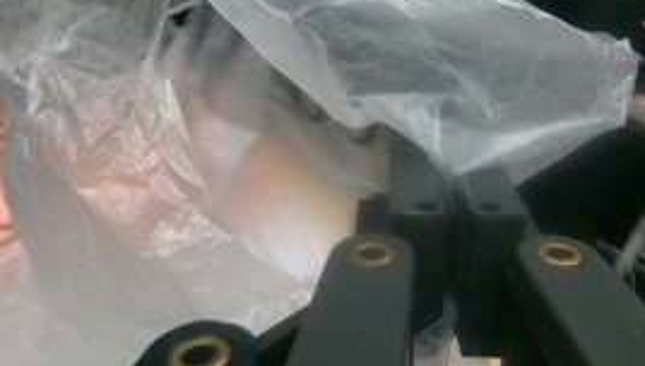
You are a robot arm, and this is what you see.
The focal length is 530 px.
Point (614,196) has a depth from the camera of 157.7 centimetres.
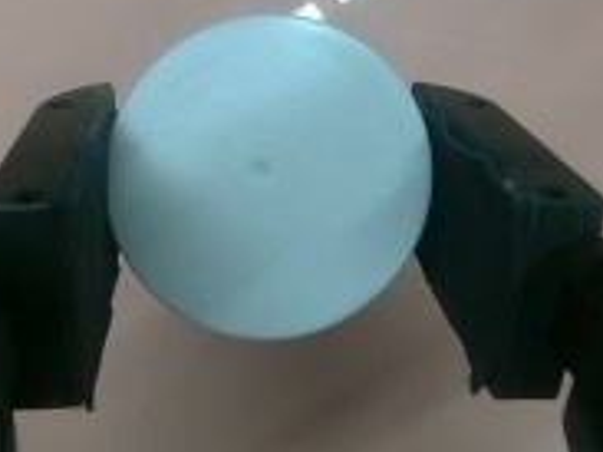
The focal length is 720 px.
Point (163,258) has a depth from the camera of 8.7 centimetres.
